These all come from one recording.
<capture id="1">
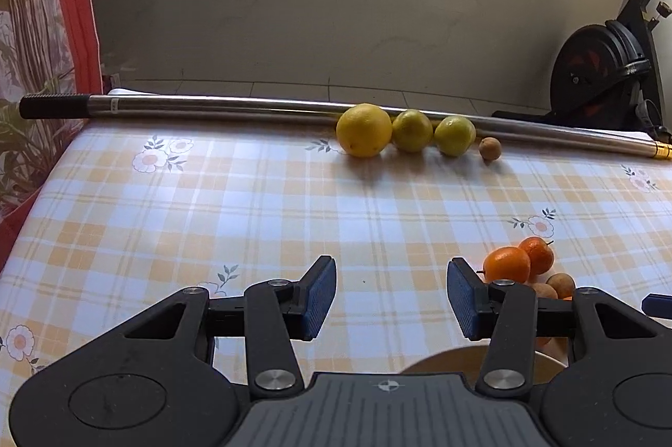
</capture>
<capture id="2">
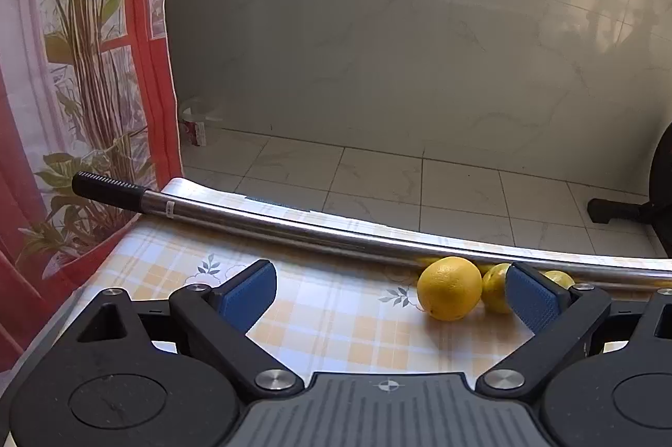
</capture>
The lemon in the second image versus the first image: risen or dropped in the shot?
dropped
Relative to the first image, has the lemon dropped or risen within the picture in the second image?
dropped
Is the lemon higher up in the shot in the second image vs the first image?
no
